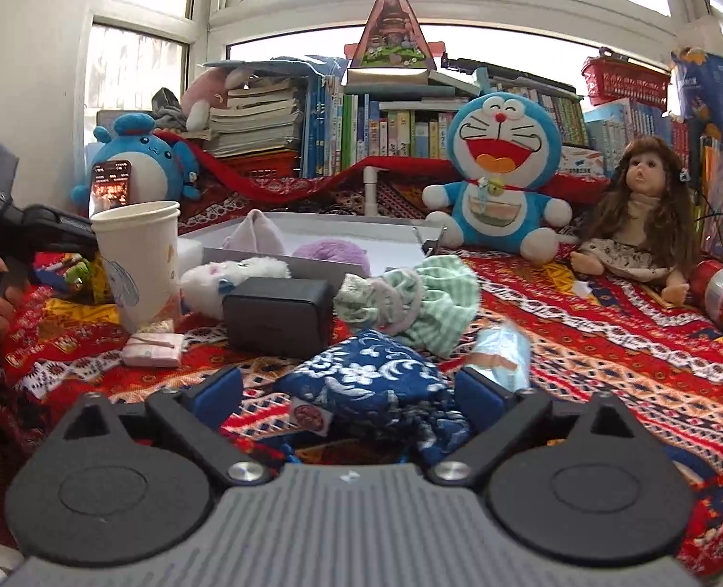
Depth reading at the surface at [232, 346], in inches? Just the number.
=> 9
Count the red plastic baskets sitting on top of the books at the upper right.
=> There is one red basket there.
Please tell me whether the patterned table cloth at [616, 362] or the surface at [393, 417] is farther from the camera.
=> patterned table cloth at [616, 362]
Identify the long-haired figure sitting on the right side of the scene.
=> It is a doll with long brown hair.
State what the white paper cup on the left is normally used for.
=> It is normally used for holding drinks.
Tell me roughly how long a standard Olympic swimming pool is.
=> 50 metres
